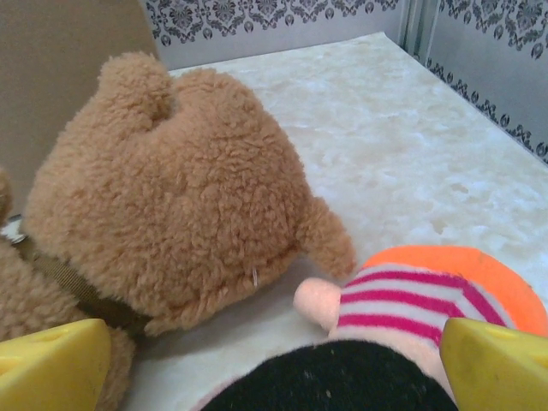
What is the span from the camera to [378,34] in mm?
517

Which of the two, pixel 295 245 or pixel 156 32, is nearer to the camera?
pixel 295 245

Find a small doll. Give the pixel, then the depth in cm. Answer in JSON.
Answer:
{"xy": [402, 299], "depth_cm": 13.5}

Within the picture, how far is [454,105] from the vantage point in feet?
1.175

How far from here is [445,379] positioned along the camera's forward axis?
0.361 ft

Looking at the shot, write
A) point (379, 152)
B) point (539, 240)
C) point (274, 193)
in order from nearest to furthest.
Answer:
point (274, 193) → point (539, 240) → point (379, 152)

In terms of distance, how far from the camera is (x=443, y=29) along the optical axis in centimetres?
46.7

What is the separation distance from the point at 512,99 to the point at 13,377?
46.9 centimetres

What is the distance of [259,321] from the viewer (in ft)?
0.685

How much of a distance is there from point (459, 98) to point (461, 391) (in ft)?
1.185

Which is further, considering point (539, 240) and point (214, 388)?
point (539, 240)

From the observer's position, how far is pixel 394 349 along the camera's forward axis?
117 mm

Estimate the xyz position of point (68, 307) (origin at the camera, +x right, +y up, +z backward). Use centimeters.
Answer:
(-8.7, -4.1, -14.0)

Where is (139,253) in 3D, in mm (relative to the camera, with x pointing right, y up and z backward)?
(-59, -19, -146)

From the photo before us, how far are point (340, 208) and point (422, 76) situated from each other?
252mm

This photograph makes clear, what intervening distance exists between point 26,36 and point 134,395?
0.777 ft

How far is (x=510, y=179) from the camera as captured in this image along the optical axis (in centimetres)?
27.3

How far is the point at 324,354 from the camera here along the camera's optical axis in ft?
0.375

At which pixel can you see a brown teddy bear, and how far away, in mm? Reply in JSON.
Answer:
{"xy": [171, 197], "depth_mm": 153}
